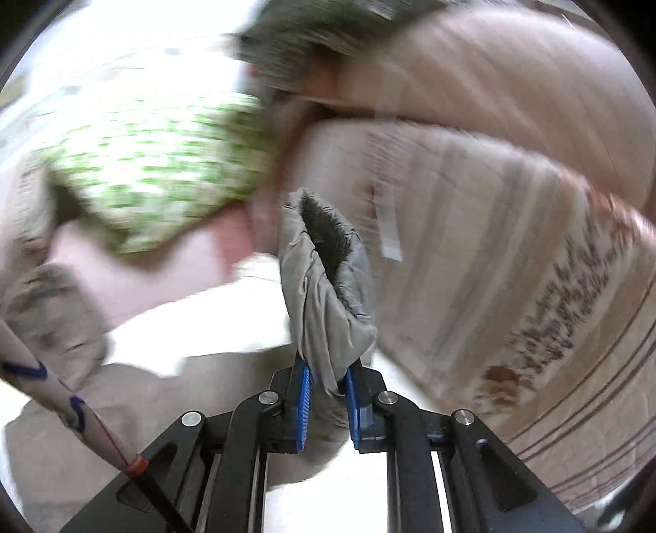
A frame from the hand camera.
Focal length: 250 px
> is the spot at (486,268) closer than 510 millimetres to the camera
yes
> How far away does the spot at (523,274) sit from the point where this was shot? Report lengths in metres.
approximately 0.174 metres
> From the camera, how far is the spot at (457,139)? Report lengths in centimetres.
approximately 20.8 centimetres
